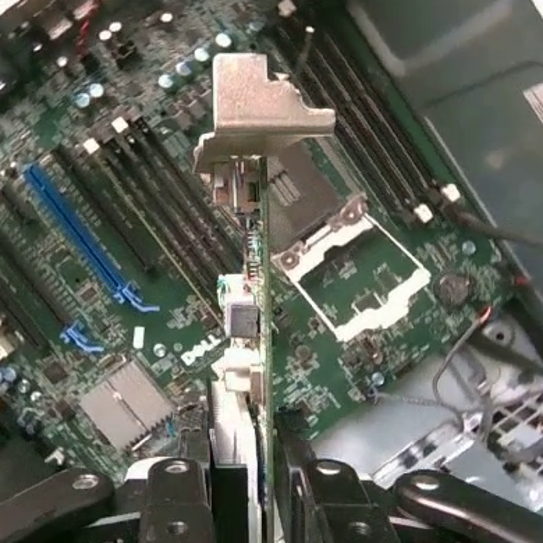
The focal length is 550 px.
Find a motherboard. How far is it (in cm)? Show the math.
Location: (64, 254)
Opposite edges: (40, 45), (328, 428)
Size in the image = √((328 - 40)² + (428 - 45)²) = 479 px
Real size ≈ 29.4 cm
Distance = focal length × real size / size in the image = 550 × 29.4 / 479 = 33.8 cm
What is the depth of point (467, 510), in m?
0.092
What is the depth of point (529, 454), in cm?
28.3
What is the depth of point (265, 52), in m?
0.326
